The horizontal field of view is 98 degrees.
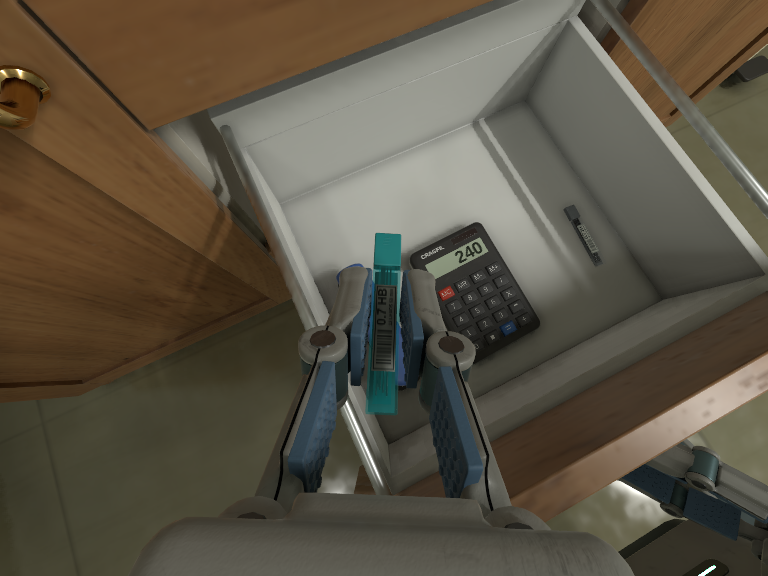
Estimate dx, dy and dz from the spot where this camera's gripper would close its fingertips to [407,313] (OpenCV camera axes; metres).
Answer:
(0.007, -0.001, -0.018)

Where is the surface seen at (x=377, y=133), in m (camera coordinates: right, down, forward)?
(-0.008, -0.181, 0.392)

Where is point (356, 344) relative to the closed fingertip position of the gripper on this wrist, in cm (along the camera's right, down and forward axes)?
(-1.0, 0.8, -2.9)

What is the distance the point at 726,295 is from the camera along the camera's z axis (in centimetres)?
29.4

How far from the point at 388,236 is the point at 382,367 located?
63 mm

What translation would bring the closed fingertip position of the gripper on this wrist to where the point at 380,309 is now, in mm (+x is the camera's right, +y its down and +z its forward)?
(-2, 0, 14)

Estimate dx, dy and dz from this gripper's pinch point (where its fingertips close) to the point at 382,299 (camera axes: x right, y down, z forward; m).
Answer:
(-0.002, -0.004, 0.016)

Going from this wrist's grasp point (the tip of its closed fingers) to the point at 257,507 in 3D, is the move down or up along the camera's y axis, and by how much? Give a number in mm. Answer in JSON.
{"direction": "down", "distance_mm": 31}

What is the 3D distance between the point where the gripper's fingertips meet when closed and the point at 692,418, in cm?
18.5

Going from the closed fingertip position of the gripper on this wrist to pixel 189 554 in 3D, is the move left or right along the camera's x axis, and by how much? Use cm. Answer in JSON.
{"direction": "left", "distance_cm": 2.7}

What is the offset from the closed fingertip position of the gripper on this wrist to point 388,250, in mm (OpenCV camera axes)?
(1, -28, 25)

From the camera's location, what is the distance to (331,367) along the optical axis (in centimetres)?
9.3

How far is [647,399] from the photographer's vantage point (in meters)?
0.206

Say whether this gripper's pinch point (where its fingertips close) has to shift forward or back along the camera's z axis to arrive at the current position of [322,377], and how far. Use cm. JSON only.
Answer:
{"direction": "back", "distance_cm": 4.6}

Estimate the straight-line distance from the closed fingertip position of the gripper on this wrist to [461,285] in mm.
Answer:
267

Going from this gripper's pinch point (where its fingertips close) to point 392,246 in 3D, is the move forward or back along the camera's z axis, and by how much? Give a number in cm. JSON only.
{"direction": "forward", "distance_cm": 2.6}

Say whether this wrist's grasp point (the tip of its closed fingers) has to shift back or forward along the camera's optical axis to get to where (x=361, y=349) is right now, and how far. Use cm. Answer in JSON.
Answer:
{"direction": "back", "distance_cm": 2.7}

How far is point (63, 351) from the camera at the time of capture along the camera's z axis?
0.457 m
